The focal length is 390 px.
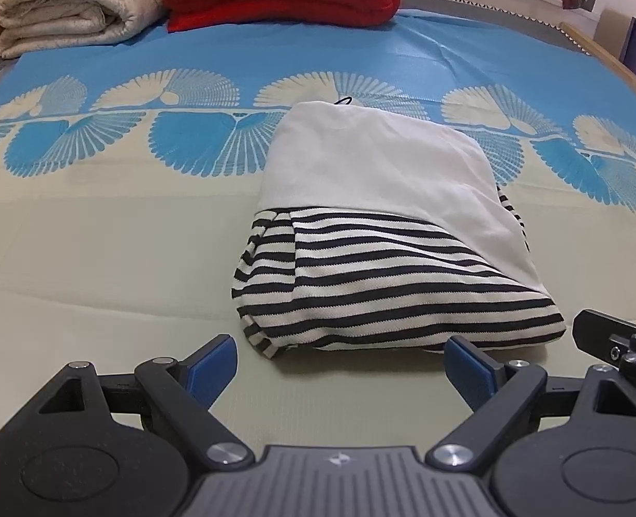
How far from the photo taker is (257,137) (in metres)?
0.510

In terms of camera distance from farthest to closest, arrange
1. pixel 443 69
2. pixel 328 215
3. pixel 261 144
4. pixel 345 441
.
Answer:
pixel 443 69
pixel 261 144
pixel 328 215
pixel 345 441

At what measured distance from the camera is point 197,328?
0.331m

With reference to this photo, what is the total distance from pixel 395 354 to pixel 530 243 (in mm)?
226

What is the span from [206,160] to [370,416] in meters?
0.366

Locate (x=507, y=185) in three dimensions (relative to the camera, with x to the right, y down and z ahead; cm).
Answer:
(25.7, -9.9, 47.2)

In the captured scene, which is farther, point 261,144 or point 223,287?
point 261,144

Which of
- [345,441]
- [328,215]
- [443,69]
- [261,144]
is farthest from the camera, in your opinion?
[443,69]

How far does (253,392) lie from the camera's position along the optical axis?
0.299m

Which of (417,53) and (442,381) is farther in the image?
(417,53)

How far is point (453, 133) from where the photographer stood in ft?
1.410

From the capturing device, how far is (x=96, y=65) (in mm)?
674

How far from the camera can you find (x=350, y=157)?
1.249 feet

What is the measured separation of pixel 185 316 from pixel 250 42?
652mm

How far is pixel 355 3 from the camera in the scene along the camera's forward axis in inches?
30.30

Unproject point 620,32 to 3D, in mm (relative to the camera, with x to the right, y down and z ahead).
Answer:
(1206, -915, 984)

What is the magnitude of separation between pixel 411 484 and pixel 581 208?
56.2 cm

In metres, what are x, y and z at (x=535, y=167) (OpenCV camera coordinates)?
(0.330, -0.138, 0.508)

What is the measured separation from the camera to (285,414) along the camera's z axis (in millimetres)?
289

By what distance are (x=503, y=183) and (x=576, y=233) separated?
0.405 ft

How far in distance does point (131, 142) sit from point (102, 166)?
0.061 meters

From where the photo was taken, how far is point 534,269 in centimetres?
32.5

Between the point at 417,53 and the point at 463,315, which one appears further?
the point at 417,53
